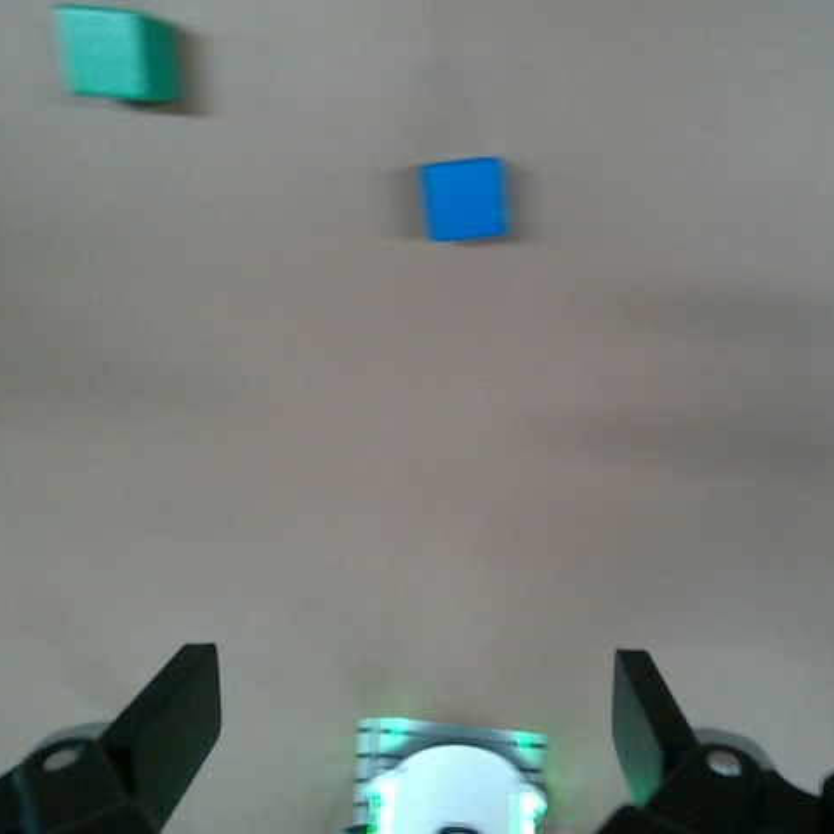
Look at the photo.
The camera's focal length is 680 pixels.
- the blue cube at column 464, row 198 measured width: 2.1 inches
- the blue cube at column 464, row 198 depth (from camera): 17.4 inches
